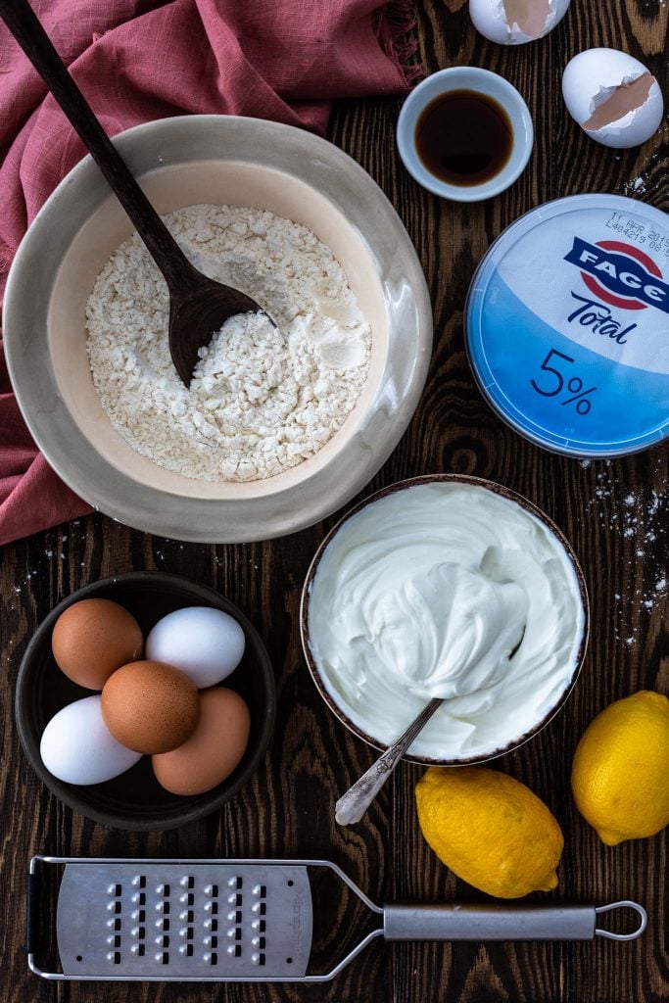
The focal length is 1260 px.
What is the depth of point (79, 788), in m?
0.726
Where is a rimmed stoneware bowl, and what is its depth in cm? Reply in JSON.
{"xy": [332, 692], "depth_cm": 71.6}
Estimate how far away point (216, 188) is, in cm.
69.3
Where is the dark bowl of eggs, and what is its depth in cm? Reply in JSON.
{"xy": [145, 700], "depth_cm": 67.5}
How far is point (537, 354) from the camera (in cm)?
73.1
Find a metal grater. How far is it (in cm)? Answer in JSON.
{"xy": [239, 921], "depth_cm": 74.5}
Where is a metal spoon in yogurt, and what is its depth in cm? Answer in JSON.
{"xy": [387, 763], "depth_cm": 69.8}
